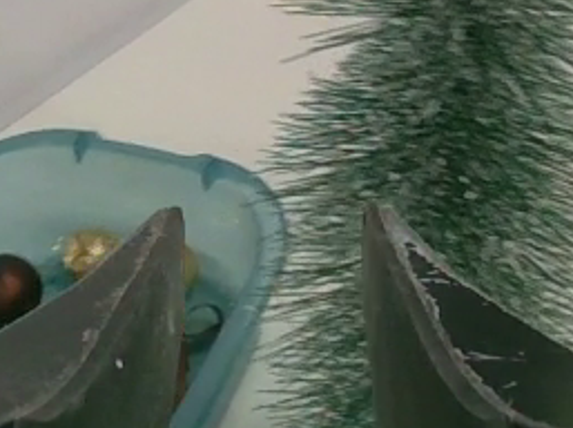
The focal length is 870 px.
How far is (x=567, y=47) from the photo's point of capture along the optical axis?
23.3 centimetres

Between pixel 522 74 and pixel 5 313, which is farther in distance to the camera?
pixel 5 313

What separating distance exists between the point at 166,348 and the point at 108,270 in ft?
0.065

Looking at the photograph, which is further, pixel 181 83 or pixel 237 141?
pixel 181 83

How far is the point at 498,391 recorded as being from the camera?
7.7 cm

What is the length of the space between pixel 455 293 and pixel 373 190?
0.157 m

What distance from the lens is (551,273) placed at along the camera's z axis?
26.3cm

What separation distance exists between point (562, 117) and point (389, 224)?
127mm

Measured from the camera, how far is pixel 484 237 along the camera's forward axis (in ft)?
0.841

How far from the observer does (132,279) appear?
0.110 m

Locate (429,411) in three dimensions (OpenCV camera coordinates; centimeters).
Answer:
(1.4, 1.9, 8.8)

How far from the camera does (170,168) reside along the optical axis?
554 mm

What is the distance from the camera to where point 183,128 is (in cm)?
69.6

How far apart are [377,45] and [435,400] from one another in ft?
0.563

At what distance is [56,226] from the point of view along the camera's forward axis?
0.592m

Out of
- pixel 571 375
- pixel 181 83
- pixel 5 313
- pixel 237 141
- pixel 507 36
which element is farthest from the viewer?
pixel 181 83

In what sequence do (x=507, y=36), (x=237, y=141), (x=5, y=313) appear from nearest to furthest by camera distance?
(x=507, y=36) < (x=5, y=313) < (x=237, y=141)

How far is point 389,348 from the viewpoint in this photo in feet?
0.382

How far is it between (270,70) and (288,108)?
5.5 cm

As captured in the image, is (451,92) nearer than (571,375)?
No

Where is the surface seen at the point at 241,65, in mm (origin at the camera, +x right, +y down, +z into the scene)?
(-39, -129, 745)

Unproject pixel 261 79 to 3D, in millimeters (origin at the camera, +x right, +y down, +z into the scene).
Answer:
(-21, -114, 727)

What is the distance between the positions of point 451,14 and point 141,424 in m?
0.156
